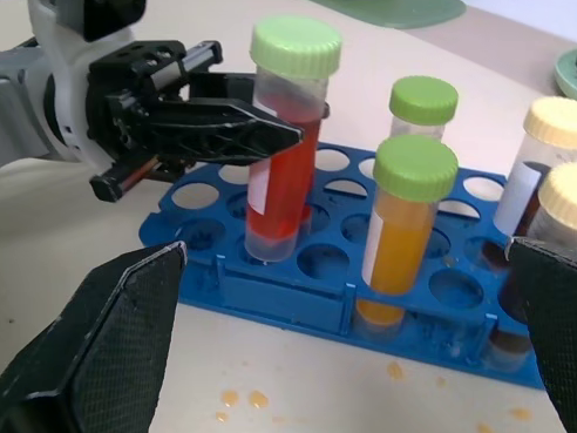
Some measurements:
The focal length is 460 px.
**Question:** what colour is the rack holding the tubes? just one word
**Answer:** blue

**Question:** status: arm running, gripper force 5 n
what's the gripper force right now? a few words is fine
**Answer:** it's 5 n

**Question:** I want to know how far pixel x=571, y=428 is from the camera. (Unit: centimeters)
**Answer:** 7.4 cm

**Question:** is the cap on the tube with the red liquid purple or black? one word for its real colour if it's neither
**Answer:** green

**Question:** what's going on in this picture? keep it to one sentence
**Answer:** a robot gripper is holding a capped tube of red liquid at a blue rack that has other tubes in it, on a pale table with a few orange drops on it.

